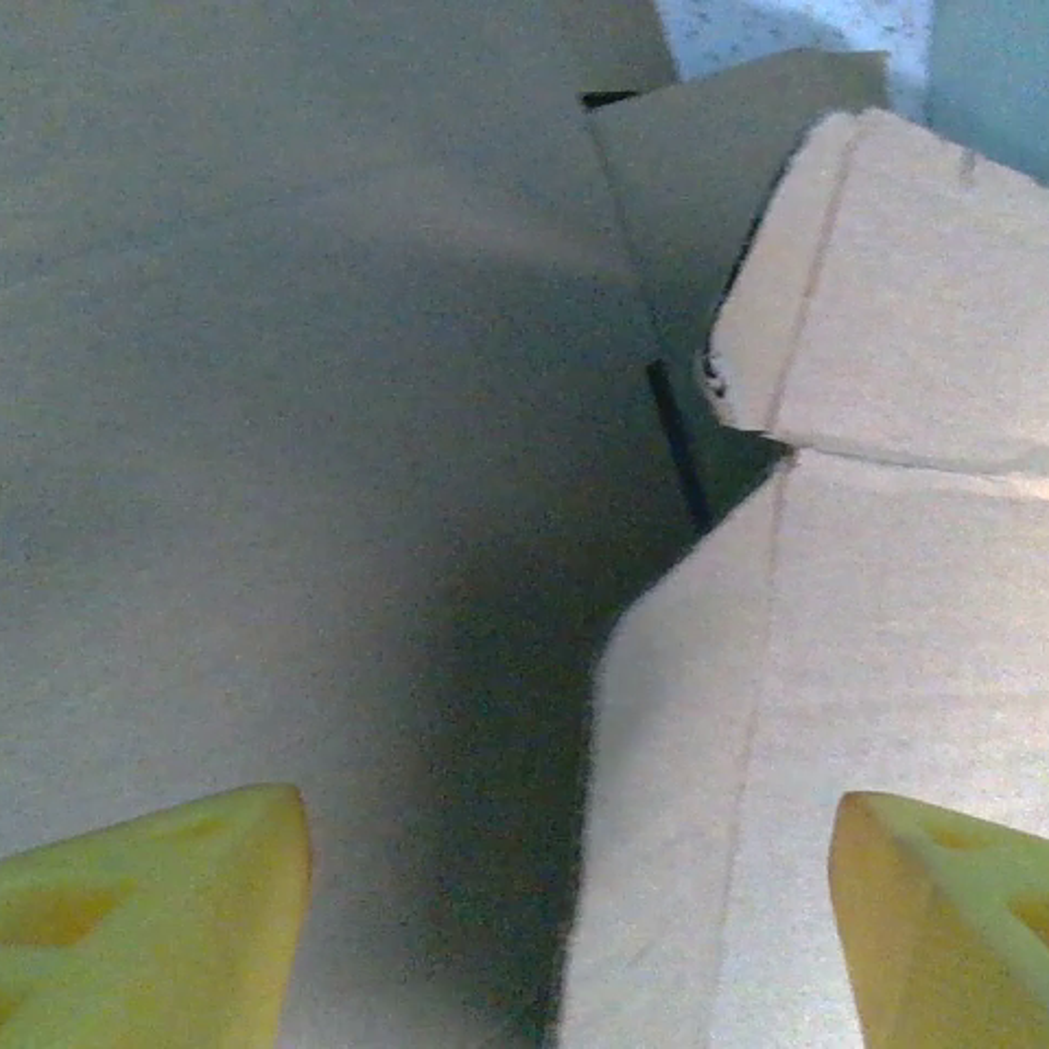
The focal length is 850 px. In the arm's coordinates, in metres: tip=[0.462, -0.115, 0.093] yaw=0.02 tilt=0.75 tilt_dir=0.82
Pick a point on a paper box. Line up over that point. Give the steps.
Paper box: pixel (977, 602)
Where the gripper would land: (362, 730)
Offset right in the image ≈ 0.107 m
Offset up in the image ≈ 0.022 m
Image right, in the arm's axes = (cos(yaw), sin(yaw)) = (cos(0.02), sin(0.02)) = (1.000, 0.020)
Image up, in the arm's axes = (-sin(yaw), cos(yaw)) = (-0.020, 1.000)
Move = offset right × image right + offset up × image up = 0.107 × (1.000, 0.020) + 0.022 × (-0.020, 1.000) = (0.107, 0.024) m
New position = tip + move = (0.462, -0.115) + (0.107, 0.024) = (0.569, -0.091) m
Length of the move = √(0.107² + 0.024²) = 0.110 m
Lined up before moving (within 0.02 m)? 0.110 ≥ 0.02, so no
